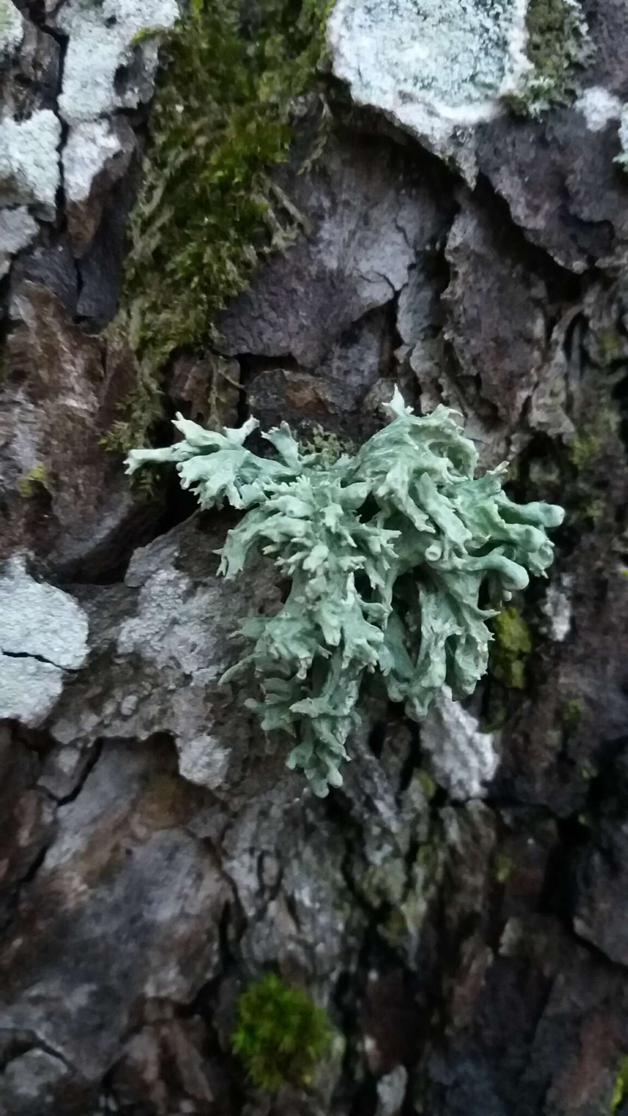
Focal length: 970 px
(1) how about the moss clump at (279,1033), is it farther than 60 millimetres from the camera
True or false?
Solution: True
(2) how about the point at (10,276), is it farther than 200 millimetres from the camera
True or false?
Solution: False
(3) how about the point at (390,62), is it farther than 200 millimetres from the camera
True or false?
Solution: False
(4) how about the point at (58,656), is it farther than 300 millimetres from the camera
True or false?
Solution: False
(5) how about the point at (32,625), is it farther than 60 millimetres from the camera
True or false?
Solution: True
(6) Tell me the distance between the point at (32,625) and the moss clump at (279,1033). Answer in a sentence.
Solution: The segment joining the point at (32,625) and the moss clump at (279,1033) has a length of 57 millimetres.
